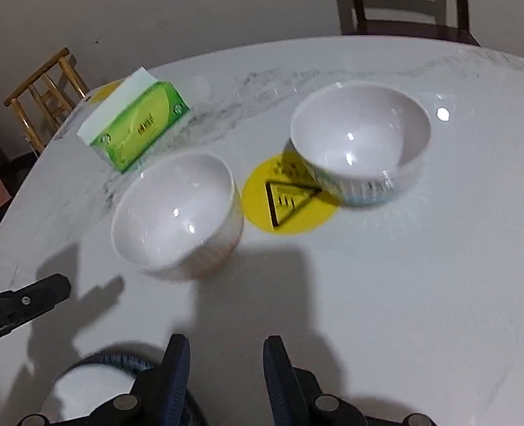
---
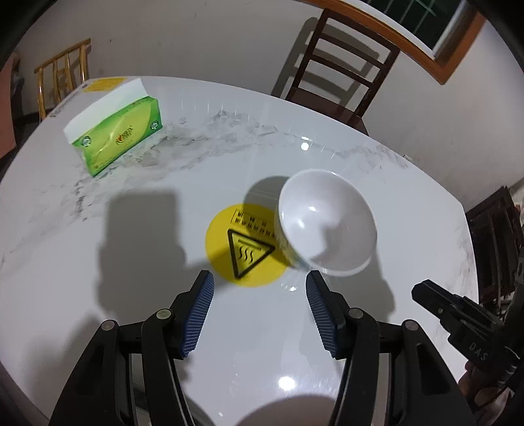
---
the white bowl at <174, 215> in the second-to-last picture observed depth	303 mm.
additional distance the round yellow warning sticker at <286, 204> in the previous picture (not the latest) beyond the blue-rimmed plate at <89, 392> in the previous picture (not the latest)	88 mm.
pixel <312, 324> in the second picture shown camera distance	198 mm.
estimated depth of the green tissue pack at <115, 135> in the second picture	195 mm.
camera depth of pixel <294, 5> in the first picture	874 mm.
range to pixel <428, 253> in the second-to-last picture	219 mm.
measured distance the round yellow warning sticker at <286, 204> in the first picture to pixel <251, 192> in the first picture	40 mm.
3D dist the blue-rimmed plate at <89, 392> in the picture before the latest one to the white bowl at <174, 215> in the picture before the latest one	188 mm.
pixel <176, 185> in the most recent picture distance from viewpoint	232 mm.
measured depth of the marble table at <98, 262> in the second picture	170 mm.
